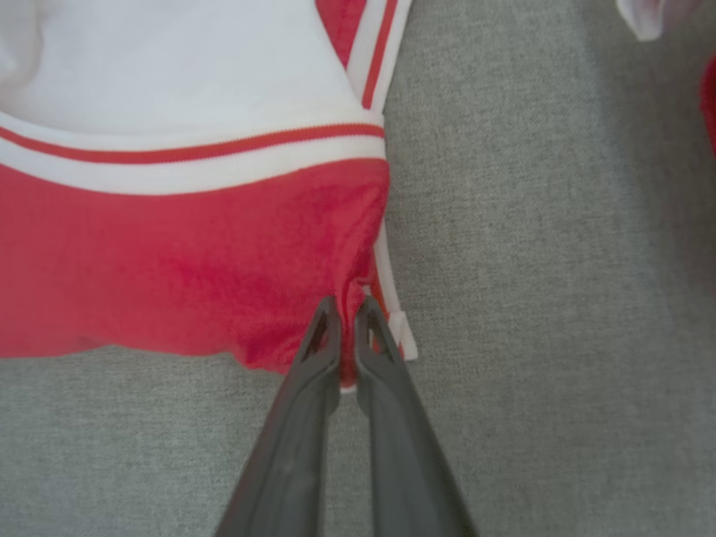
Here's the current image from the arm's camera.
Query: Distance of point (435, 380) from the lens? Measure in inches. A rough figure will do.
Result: 4 inches.
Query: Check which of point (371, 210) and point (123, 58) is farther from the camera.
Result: Point (123, 58).
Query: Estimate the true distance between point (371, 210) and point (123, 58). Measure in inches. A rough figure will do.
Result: 4 inches.
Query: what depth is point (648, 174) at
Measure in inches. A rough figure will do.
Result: 4 inches.
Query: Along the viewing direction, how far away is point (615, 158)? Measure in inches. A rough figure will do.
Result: 4 inches.
